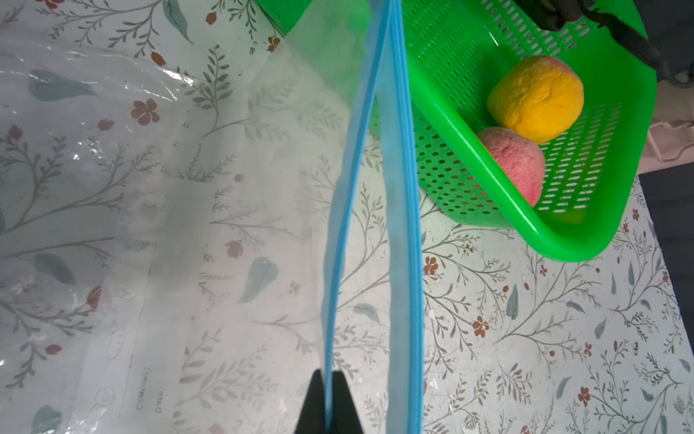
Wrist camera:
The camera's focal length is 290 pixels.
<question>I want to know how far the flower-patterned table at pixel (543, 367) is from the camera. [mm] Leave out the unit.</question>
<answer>303</answer>
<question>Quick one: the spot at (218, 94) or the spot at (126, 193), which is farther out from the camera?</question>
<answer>spot at (218, 94)</answer>
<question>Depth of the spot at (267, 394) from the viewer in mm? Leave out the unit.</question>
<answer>189</answer>
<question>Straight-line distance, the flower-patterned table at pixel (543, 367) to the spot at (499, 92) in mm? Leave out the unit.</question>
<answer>258</answer>
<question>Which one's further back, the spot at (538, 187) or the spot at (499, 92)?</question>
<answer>spot at (499, 92)</answer>
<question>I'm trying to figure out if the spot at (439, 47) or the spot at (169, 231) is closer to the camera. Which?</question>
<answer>spot at (169, 231)</answer>
